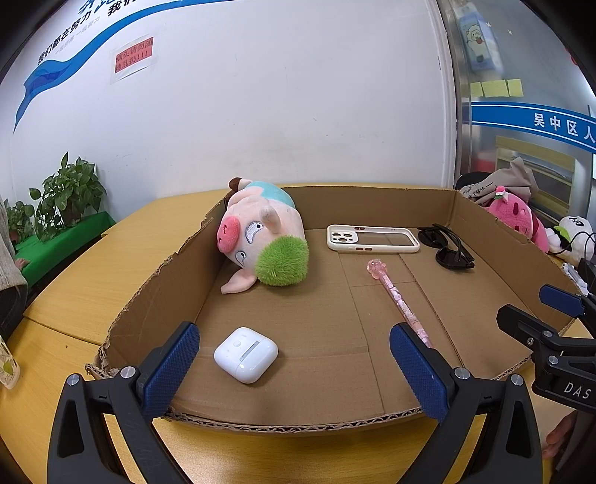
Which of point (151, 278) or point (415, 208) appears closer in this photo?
point (151, 278)

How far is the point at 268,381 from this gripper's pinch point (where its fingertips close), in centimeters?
6.4

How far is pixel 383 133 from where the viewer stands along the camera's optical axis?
25.73 inches

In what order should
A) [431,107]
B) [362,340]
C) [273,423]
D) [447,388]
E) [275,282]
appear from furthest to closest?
[431,107]
[275,282]
[362,340]
[273,423]
[447,388]

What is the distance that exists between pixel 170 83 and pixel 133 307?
80.3 cm

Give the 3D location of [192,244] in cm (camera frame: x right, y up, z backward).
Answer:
(-10.0, 1.1, -20.9)

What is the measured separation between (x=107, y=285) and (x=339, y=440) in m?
0.36

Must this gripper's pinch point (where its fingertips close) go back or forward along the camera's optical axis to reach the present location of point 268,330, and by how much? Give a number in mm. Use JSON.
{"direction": "forward", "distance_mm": 66}

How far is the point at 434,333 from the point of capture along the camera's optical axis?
0.18 meters

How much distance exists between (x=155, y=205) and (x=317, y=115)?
622 millimetres

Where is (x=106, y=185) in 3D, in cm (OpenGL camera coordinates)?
(-82.6, 31.1, -71.8)

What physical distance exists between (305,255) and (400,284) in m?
0.12

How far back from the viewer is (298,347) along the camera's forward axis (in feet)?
0.59

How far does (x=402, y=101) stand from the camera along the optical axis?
0.58 meters

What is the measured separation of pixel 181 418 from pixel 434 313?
0.771 feet

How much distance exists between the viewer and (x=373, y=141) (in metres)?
0.67

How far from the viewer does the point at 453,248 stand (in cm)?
30.9

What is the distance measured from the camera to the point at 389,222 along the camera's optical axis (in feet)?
1.23

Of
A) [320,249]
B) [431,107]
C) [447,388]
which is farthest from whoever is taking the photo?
[431,107]

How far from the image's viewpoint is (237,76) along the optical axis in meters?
0.54

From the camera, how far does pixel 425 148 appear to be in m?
0.67

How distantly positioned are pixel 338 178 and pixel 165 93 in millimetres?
695

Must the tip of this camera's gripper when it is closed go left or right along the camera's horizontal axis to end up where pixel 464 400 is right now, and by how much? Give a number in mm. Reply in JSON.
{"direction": "right", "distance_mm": 54}

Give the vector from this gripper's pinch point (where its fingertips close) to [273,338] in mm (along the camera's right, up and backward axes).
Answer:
(-18, -36, -58)

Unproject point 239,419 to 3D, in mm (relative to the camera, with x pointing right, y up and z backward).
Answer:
(-37, -110, -123)

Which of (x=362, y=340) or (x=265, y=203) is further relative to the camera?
(x=265, y=203)

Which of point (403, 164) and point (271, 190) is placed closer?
point (271, 190)
